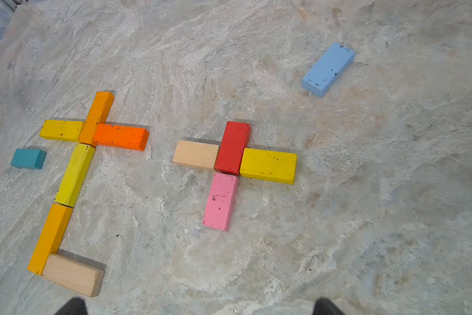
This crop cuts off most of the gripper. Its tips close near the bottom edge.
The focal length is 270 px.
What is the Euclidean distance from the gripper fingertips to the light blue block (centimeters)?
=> About 31.6 cm
